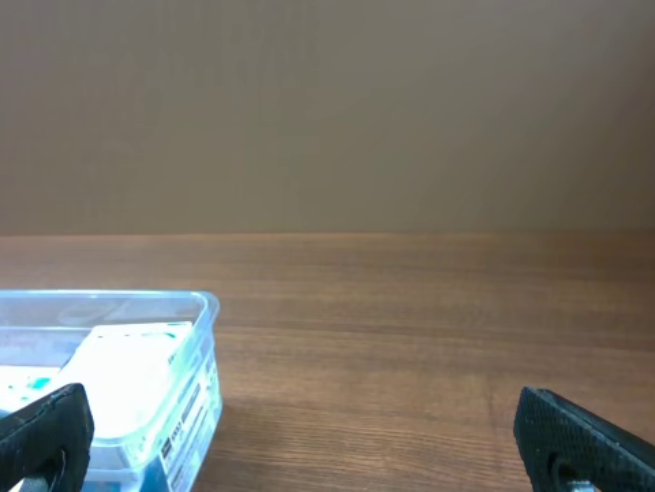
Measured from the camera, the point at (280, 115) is 56.8 cm away.
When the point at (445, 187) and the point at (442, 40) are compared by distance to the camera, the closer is the point at (442, 40).
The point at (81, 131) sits 61.3 cm from the camera.
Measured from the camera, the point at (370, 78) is 53.4 cm away.
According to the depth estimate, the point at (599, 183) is 55.9 cm from the camera.
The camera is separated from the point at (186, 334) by 29.2 cm.
